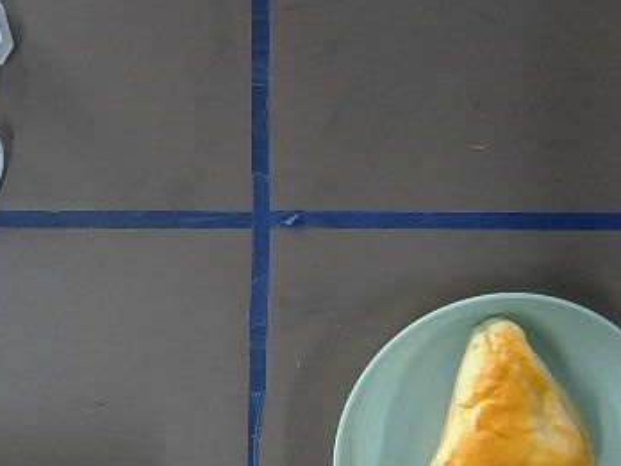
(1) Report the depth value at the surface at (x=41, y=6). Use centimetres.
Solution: 45.6 cm.
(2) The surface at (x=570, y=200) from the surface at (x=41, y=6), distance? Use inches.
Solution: 12.5 in.
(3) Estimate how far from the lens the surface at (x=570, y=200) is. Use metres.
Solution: 0.487 m.
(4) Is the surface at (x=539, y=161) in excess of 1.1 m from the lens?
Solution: No.
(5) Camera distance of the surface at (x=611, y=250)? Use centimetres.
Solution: 49.1 cm.
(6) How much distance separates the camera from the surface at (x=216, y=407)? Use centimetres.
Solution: 47.8 cm.
